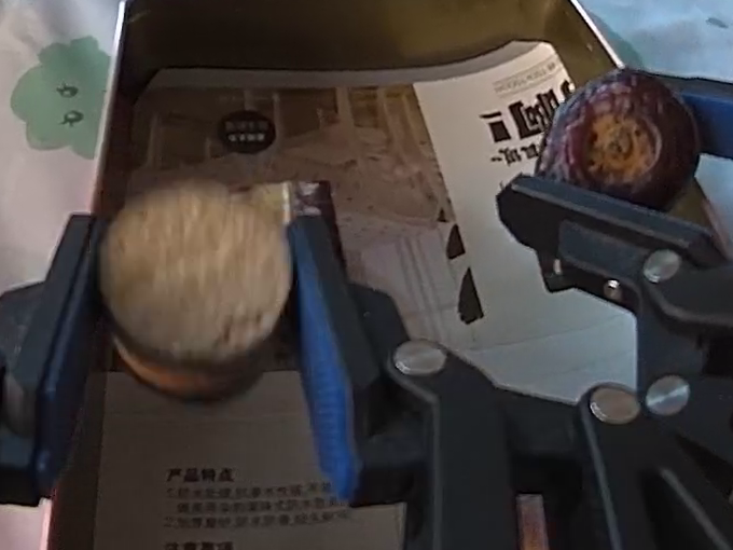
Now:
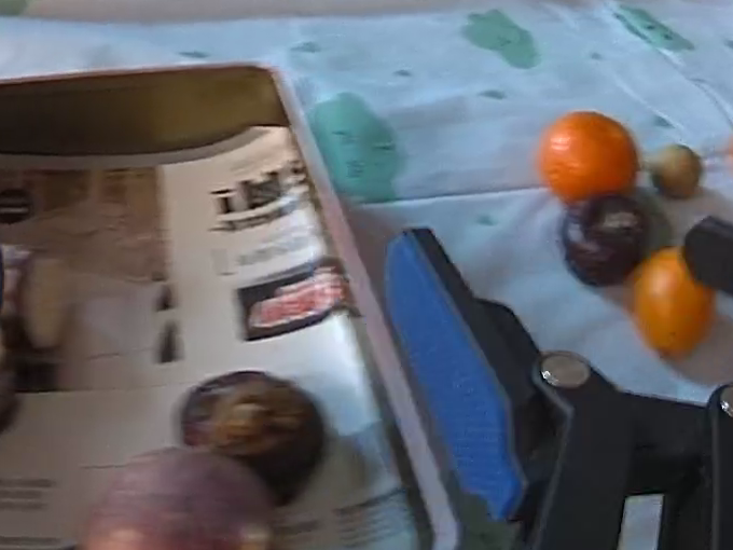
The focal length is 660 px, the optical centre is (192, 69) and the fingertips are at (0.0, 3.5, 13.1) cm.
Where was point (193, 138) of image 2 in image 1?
[445, 53]
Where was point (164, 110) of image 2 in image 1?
[410, 20]
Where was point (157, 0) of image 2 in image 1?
out of view
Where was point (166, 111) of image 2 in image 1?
[412, 21]
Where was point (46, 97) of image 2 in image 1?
[284, 0]
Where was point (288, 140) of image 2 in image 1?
[560, 59]
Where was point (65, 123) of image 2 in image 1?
[299, 32]
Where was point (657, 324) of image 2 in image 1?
out of view
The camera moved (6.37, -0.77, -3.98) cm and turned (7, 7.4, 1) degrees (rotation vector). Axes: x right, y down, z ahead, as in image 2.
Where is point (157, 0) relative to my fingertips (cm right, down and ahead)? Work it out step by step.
Same point in image 1: out of view, so can't triangulate
Depth ≈ 38.8 cm
Right of the camera = (x - centre x) · depth / focal length = (157 - 192) · 38.8 / 660 = -2.1 cm
Down from the camera = (y - centre y) · depth / focal length = (0 - 69) · 38.8 / 660 = -4.1 cm
Offset = (right, down, depth) - fingertips = (-2.1, -4.1, 38.8) - (0.0, 3.5, 13.1) = (-2.1, -7.6, 25.7) cm
Between the fingers? no
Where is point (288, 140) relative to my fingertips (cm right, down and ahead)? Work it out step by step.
Same point in image 1: (560, 59)
Lens distortion: too large to triangulate
Depth ≈ 26.1 cm
Right of the camera = (x - centre x) · depth / focal length = (288 - 192) · 26.1 / 660 = 3.8 cm
Down from the camera = (y - centre y) · depth / focal length = (140 - 69) · 26.1 / 660 = 2.8 cm
Offset = (right, down, depth) - fingertips = (3.8, 2.8, 26.1) - (0.0, 3.5, 13.1) = (3.8, -0.7, 13.0) cm
Between the fingers? no
